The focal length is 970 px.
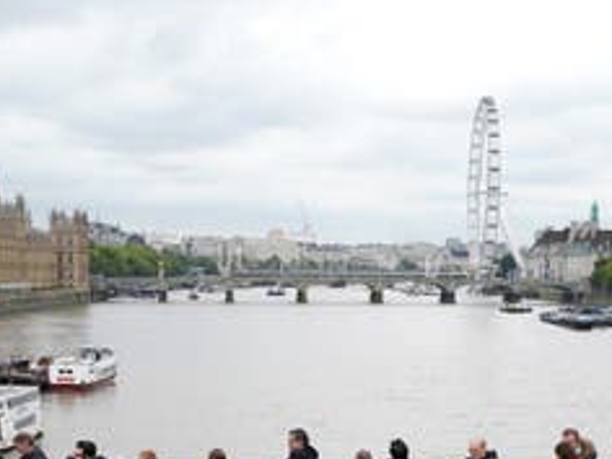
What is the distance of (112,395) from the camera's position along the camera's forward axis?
54.6 m

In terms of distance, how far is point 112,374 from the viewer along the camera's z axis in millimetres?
61640

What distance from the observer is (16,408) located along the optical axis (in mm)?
41014

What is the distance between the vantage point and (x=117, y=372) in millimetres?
66606

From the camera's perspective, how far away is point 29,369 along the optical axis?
60433 mm

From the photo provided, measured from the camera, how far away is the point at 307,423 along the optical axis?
4463 centimetres

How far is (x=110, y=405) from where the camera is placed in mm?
50517
